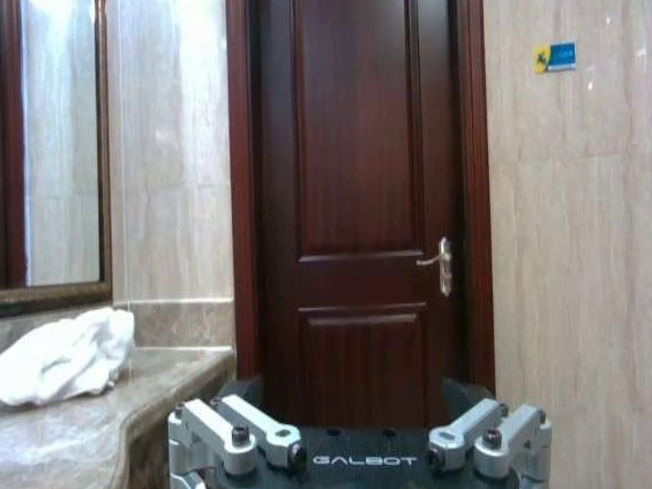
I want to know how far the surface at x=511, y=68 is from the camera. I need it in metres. 1.198
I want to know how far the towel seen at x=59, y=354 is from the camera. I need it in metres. 0.804
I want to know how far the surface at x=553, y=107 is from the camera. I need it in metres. 1.179
